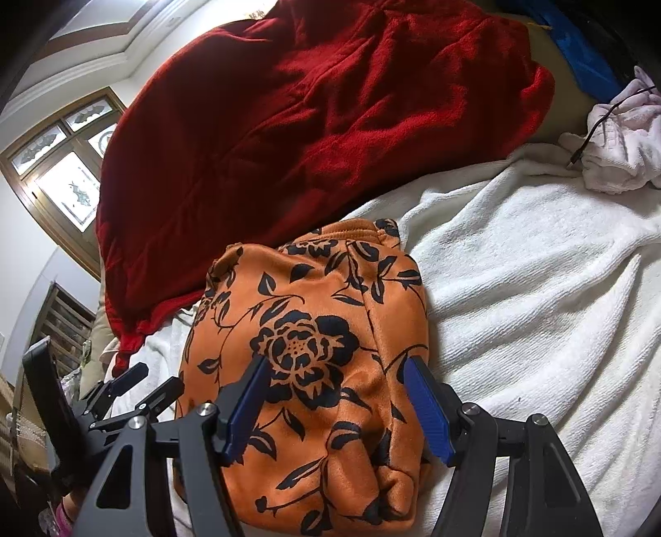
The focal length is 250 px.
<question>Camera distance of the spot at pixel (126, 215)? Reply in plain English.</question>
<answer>41.3 centimeters or so.</answer>
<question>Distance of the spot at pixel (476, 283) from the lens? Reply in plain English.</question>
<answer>Somewhere near 17.8 centimeters.</answer>
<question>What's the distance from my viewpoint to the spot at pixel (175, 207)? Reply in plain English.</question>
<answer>It's roughly 37.1 centimeters from the lens.</answer>
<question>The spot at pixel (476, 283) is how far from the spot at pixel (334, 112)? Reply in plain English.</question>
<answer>Estimated: 27.6 centimeters.</answer>
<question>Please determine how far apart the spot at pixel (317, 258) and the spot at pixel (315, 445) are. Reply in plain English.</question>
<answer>~14.0 centimeters</answer>
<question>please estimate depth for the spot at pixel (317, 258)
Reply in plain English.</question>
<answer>20.7 centimeters, roughly.</answer>
